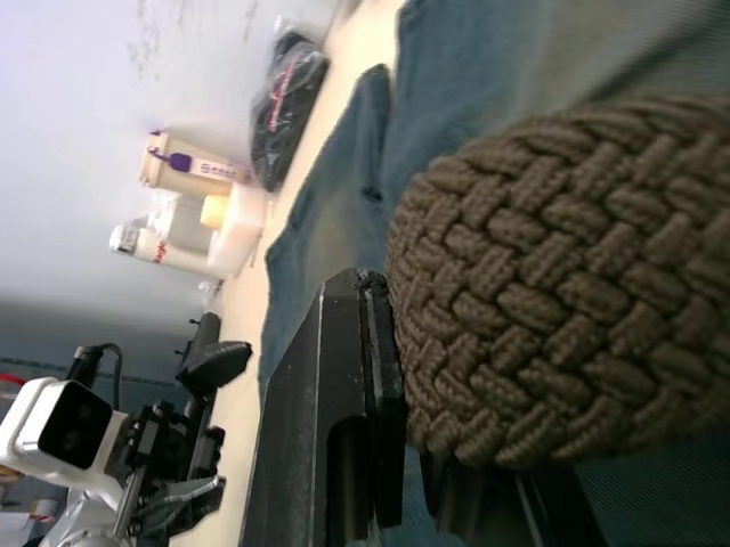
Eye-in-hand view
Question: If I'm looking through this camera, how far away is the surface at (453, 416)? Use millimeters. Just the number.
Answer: 56

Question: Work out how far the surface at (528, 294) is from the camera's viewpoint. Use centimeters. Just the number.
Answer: 5.5

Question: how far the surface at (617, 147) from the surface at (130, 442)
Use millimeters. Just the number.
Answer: 297

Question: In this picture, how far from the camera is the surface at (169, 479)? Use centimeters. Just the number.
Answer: 27.6

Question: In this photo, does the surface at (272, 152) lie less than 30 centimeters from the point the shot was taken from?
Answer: no

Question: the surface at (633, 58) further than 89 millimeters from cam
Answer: yes

